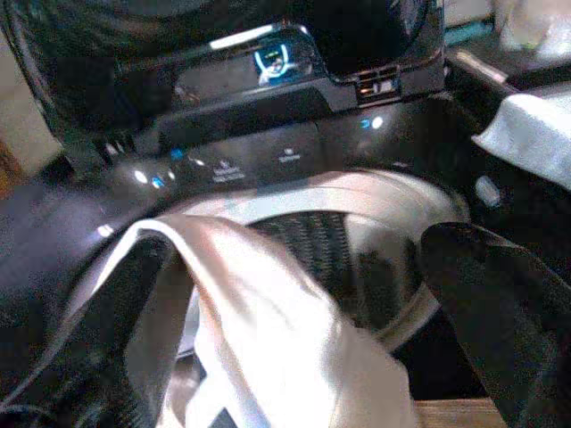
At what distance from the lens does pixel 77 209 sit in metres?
0.47

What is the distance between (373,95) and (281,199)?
19.7 cm

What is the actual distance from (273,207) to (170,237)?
1.495ft

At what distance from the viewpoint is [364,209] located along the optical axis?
50.1 centimetres

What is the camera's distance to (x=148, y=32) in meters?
0.37

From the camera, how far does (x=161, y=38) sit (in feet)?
1.21

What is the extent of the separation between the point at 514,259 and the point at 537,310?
0.01 metres

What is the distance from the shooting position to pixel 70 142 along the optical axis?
0.46 meters

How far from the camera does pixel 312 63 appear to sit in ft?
1.25

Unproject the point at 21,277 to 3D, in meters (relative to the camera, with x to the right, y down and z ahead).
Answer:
(-0.289, 0.074, 0.391)

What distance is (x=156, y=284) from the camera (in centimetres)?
7.1

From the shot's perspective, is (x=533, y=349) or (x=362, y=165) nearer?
(x=533, y=349)

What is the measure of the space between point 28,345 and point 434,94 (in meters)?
0.48

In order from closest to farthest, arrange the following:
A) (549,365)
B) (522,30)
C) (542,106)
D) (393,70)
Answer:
(549,365) < (542,106) < (393,70) < (522,30)

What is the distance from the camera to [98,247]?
0.48 meters

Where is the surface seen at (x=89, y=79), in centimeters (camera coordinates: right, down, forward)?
(-22.1, -14.7, 40.3)

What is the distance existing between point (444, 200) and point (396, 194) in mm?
67

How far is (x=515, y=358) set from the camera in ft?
0.21

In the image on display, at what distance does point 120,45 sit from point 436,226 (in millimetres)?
396

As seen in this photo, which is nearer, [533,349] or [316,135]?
[533,349]

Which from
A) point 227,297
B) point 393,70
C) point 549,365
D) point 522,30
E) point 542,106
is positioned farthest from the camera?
point 522,30

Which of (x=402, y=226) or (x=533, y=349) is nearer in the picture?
(x=533, y=349)

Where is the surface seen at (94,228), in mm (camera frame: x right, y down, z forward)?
(-259, 26, 483)
